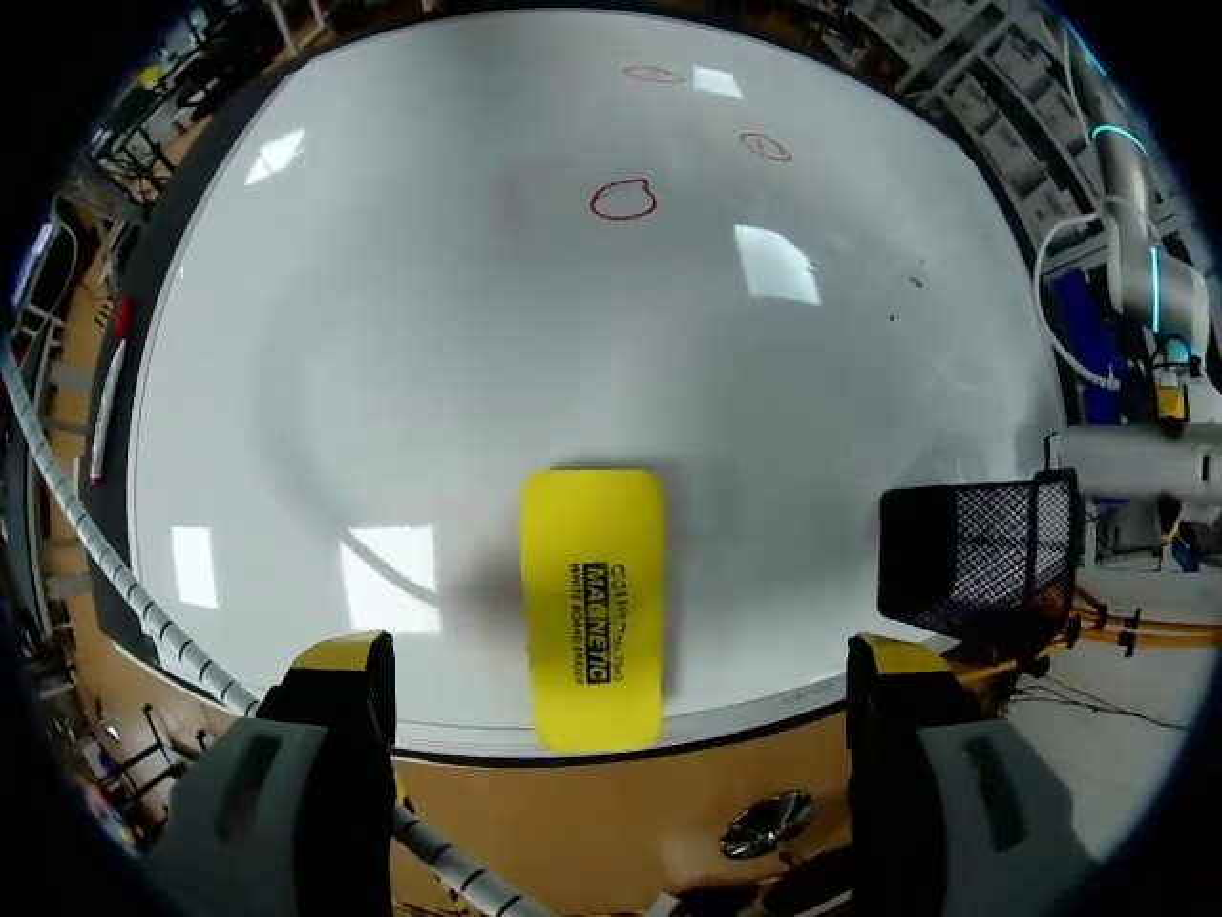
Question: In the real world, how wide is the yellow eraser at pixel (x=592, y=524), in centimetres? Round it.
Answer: Approx. 5 centimetres.

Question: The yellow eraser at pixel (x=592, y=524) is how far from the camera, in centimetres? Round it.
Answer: Approx. 13 centimetres.

